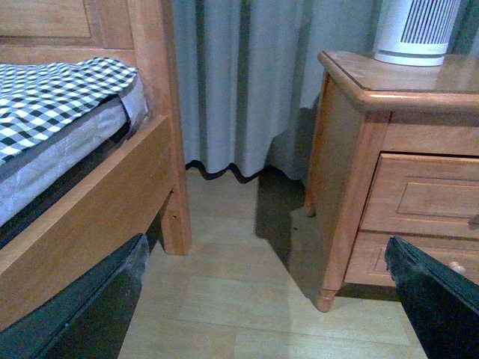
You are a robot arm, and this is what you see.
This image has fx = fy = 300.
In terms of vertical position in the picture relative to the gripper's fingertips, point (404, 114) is further up.
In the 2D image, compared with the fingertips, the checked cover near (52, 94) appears higher.
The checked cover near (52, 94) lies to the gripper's left.
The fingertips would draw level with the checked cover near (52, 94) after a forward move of 11.3 inches.
